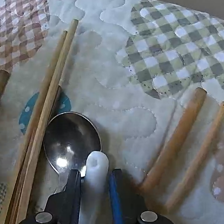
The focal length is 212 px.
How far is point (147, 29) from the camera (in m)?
0.15
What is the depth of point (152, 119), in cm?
12.8
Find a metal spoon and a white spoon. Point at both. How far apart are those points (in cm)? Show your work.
Metal spoon: pixel (72, 140), depth ~ 12.7 cm
White spoon: pixel (96, 164), depth ~ 11.7 cm
Difference in the image plane ~ 1.9 cm
Depth difference = 12.7 - 11.7 = 1.0 cm
Total distance = sqrt(difference in the image plane**2 + depth difference**2) = sqrt(1.9**2 + 1.0**2) = 2.1 cm
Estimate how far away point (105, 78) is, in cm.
14.6
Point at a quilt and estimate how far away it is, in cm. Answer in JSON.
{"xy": [158, 16], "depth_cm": 14.9}
